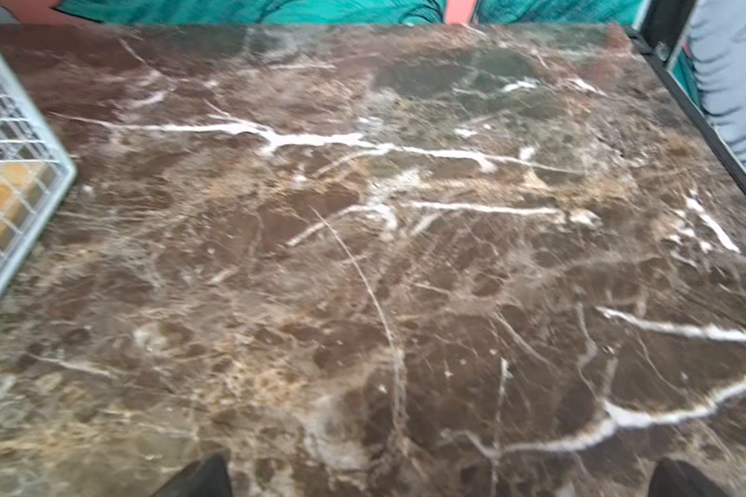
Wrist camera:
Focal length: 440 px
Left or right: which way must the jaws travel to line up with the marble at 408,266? Left
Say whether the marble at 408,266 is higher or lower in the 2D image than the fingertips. Higher
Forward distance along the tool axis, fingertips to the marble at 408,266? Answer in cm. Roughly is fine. 13 centimetres
